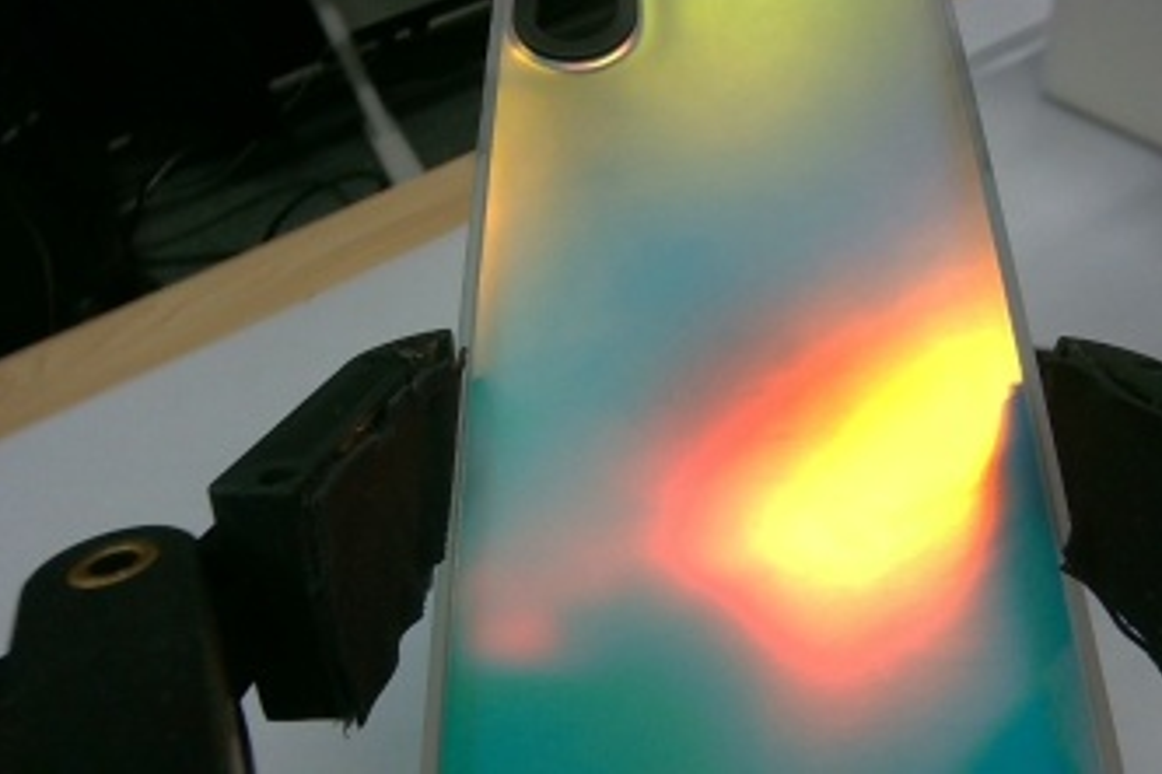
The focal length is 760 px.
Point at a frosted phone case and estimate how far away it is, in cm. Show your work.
Pixel: (757, 590)
Opposite edges: (470, 353), (1020, 353)
Span in the image = 1020 − 470 = 550 px
True span ≈ 6.2 cm
Distance from the camera = focal length × true span / span in the image = 760 × 6.2 / 550 = 8.6 cm
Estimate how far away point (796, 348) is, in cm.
8.5
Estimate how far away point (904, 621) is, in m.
0.079
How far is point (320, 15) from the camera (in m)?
1.466
